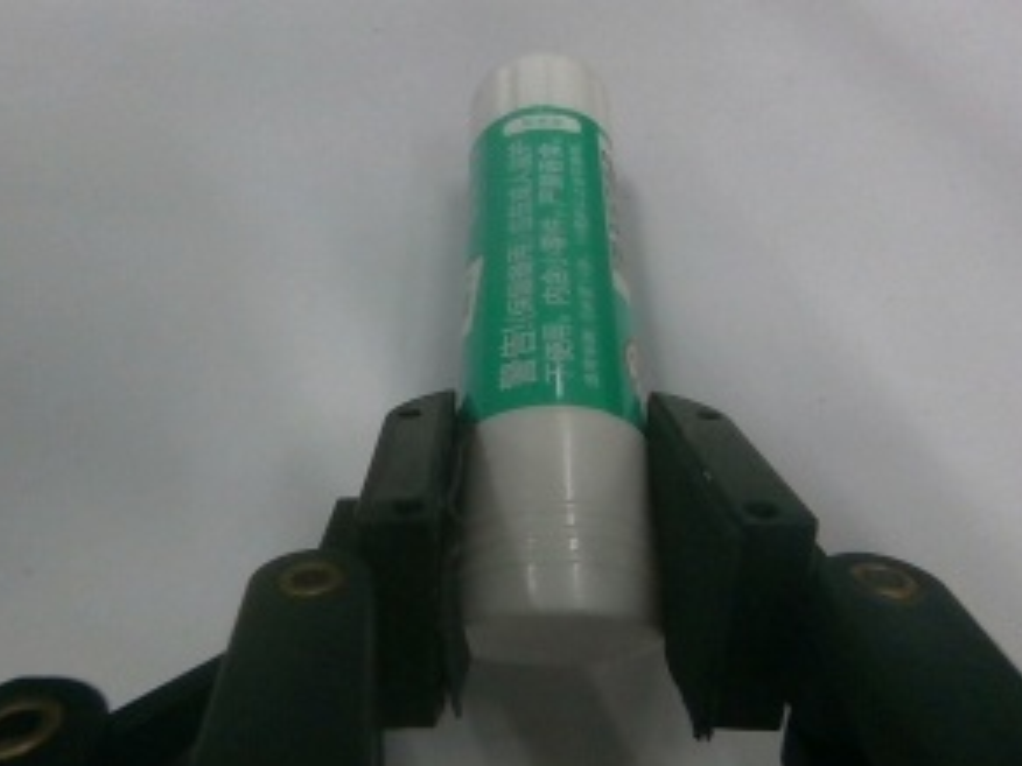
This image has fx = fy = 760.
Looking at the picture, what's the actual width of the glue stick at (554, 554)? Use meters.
Best guess: 0.019 meters.
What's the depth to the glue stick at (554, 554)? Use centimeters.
Looks like 7.4 centimeters.
